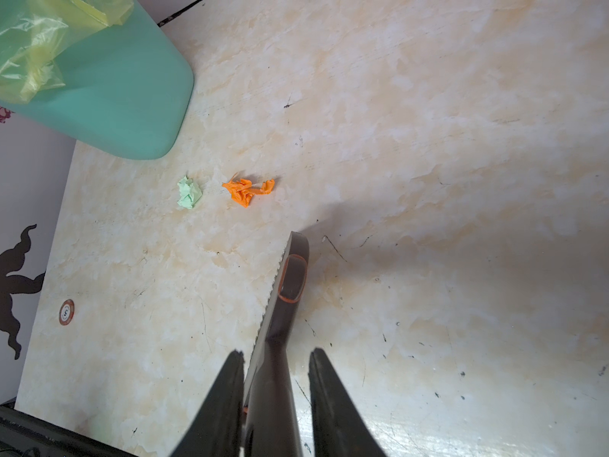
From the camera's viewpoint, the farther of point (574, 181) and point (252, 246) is point (252, 246).
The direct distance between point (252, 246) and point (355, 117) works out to 19 centimetres.
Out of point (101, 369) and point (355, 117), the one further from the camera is point (101, 369).
